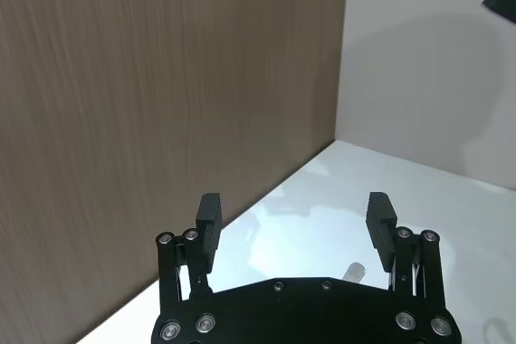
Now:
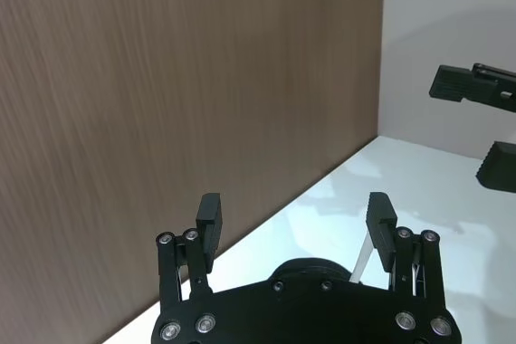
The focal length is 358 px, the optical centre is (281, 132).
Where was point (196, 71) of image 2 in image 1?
[131, 68]
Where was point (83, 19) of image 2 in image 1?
out of view
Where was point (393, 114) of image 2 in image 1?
[352, 118]
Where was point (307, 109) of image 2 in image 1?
[263, 112]
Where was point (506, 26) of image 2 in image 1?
[469, 33]
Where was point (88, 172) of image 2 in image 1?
out of view
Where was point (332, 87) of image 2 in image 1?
[291, 88]
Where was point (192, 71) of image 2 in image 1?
[125, 67]
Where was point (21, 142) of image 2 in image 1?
out of view
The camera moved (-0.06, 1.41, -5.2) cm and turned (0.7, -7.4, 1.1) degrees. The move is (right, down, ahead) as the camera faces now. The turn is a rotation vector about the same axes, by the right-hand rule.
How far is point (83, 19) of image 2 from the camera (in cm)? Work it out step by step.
Same point in image 1: out of view, so can't triangulate
Depth by eye ≈ 27.6 cm
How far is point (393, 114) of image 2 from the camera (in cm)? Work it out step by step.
Same point in image 1: (352, 118)
Lens distortion: small
Without the rotation = (352, 118) rotated by (-0.7, 7.4, -1.1) degrees = (401, 120)
Parallax in x = 401 - 393 = 8 px, too small to triangulate
Depth by eye ≈ 73.0 cm
